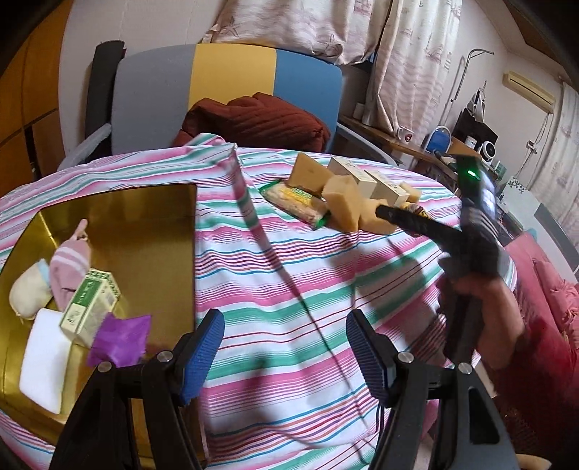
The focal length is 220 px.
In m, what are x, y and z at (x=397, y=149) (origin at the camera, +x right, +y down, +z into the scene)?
(0.591, -0.541, 0.963)

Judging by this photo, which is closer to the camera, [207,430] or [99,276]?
[207,430]

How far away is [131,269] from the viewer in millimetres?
200

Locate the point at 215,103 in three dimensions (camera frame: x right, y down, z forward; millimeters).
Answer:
(-234, -504, 603)

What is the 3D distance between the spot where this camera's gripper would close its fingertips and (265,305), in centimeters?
7.7

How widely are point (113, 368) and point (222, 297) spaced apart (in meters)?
0.134

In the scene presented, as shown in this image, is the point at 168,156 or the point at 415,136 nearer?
the point at 168,156

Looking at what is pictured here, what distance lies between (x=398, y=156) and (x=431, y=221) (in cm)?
194.4

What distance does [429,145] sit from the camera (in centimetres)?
156.3

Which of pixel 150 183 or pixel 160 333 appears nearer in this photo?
pixel 160 333

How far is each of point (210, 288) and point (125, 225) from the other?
6.42 inches

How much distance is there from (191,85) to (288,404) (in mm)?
1058

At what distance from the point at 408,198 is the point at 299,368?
0.421m

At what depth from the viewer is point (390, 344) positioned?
0.267 ft

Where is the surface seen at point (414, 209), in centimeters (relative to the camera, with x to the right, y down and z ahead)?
(24.0, -8.1, 35.4)

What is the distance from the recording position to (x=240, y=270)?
0.225 meters

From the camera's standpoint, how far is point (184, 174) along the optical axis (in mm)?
342

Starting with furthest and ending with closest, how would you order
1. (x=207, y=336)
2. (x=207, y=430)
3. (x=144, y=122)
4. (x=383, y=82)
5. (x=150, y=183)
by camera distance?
(x=383, y=82) → (x=144, y=122) → (x=150, y=183) → (x=207, y=430) → (x=207, y=336)

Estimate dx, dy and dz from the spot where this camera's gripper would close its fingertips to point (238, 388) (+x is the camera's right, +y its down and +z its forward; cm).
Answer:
(-3.4, 6.7, 1.1)

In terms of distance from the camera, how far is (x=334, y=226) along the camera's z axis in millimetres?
315

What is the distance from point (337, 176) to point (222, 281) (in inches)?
8.70

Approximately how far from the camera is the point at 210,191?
317mm

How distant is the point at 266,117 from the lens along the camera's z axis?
58.6 centimetres

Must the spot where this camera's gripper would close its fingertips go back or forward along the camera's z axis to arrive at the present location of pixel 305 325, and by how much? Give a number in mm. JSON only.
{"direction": "forward", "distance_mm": 64}

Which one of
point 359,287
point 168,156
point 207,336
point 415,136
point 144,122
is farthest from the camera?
point 415,136

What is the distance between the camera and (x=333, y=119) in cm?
98.6

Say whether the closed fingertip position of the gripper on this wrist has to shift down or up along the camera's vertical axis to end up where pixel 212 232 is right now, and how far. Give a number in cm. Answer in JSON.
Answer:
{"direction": "up", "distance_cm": 5.9}
